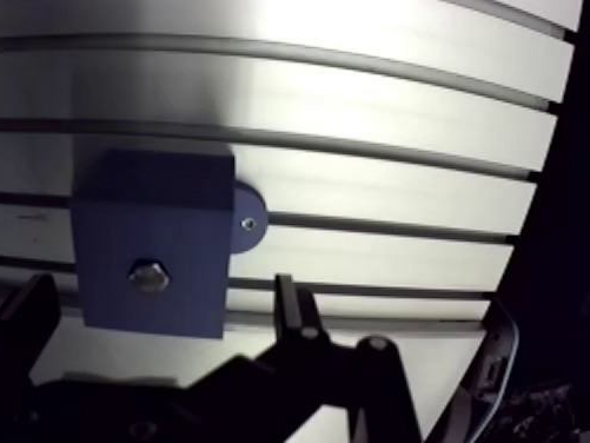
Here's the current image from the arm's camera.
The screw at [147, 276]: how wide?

19 millimetres

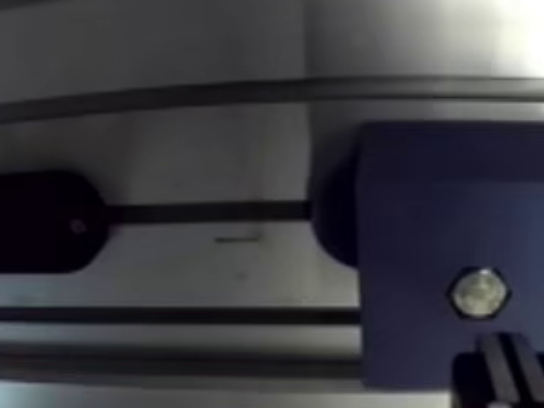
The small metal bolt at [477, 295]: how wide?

18 millimetres

